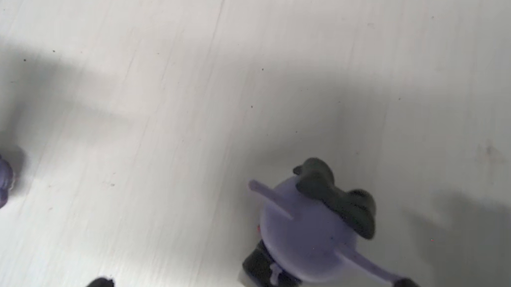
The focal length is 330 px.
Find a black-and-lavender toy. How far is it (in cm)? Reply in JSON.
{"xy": [309, 229], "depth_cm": 11.0}
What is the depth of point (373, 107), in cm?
15.6
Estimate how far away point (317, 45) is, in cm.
16.3
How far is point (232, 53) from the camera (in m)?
0.162
